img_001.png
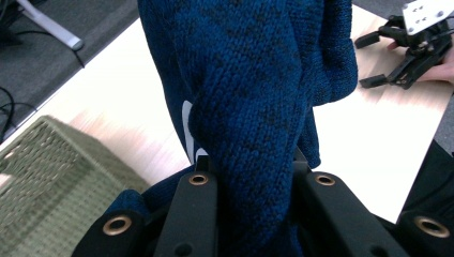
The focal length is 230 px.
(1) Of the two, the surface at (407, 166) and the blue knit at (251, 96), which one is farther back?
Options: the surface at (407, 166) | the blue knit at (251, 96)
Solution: the surface at (407, 166)
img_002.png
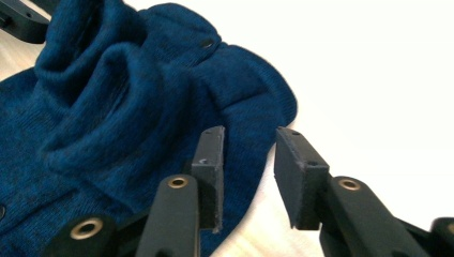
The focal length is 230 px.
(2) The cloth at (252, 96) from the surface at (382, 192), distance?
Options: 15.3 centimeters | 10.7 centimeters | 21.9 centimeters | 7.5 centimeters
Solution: 10.7 centimeters
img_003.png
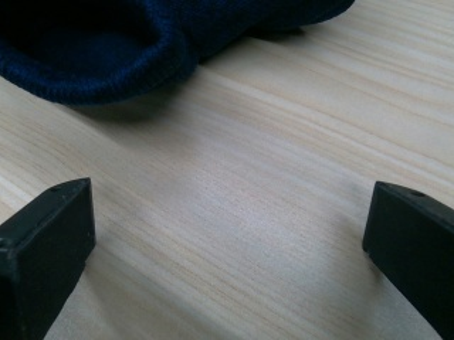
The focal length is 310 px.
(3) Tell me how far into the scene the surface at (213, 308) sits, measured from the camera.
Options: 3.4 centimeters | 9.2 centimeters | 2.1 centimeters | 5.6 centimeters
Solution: 9.2 centimeters
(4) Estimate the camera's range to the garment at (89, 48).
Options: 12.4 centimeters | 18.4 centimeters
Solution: 12.4 centimeters
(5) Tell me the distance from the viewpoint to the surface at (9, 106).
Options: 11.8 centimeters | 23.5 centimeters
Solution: 11.8 centimeters
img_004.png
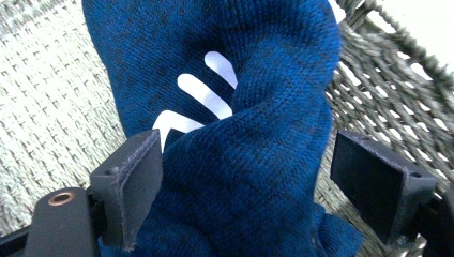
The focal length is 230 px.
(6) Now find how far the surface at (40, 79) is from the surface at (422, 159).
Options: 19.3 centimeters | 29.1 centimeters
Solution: 29.1 centimeters
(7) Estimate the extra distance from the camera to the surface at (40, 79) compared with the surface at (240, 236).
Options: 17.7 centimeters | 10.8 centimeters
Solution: 10.8 centimeters
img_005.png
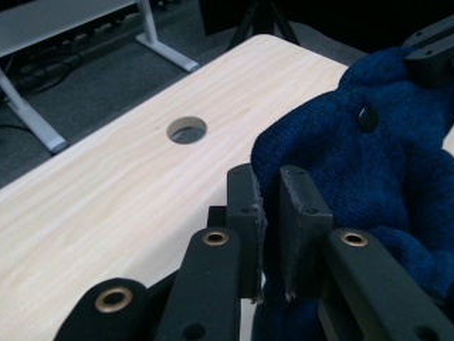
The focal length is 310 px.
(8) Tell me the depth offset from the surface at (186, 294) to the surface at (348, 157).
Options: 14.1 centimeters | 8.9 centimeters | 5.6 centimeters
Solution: 5.6 centimeters
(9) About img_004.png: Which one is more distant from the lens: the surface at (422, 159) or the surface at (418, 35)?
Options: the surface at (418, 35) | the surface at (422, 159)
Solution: the surface at (422, 159)
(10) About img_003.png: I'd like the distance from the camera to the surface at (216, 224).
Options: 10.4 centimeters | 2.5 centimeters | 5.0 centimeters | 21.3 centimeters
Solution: 10.4 centimeters
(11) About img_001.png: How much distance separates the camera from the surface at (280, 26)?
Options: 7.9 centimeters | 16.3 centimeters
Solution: 7.9 centimeters
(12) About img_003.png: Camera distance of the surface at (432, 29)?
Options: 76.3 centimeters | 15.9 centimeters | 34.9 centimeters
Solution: 15.9 centimeters
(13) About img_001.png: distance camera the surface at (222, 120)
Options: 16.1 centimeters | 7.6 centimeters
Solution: 7.6 centimeters
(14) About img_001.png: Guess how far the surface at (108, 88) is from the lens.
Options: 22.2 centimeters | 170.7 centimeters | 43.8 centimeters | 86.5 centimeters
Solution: 43.8 centimeters
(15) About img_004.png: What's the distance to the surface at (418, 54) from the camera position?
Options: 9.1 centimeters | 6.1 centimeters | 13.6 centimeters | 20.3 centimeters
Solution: 9.1 centimeters
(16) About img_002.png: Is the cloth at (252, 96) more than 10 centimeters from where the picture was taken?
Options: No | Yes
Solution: Yes
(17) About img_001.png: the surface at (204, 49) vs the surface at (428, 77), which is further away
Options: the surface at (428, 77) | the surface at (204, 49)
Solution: the surface at (428, 77)
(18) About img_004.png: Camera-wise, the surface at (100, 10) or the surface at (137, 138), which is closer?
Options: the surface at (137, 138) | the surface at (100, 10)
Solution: the surface at (137, 138)
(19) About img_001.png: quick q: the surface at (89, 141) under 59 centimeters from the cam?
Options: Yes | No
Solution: Yes
